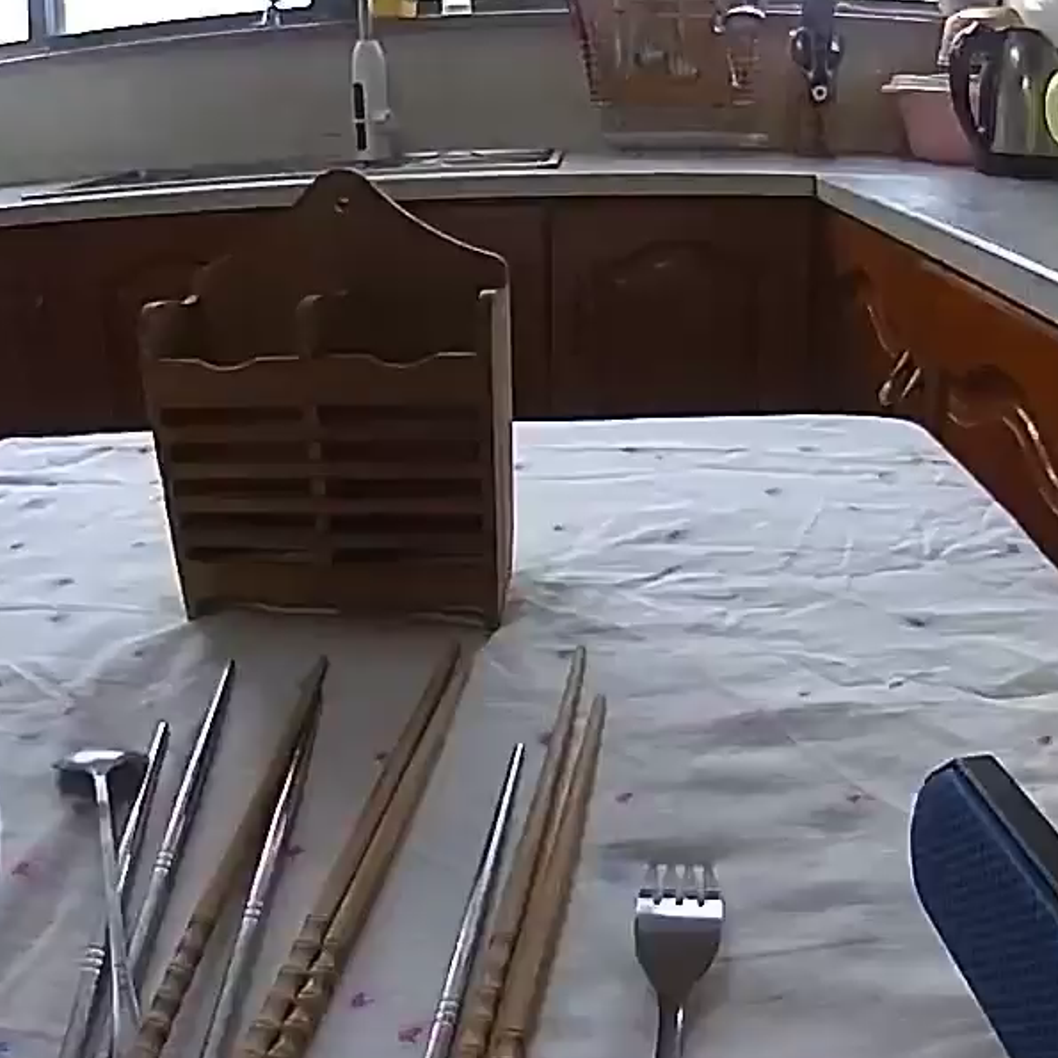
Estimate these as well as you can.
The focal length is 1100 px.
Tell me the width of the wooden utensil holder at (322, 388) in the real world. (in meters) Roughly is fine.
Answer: Roughly 0.13 m
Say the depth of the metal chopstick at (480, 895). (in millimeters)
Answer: Roughly 251 mm
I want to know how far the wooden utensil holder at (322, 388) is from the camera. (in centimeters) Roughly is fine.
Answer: Roughly 37 cm
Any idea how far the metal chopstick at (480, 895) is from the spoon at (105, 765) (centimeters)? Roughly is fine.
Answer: Roughly 12 cm
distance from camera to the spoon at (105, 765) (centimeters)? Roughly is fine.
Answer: Roughly 30 cm
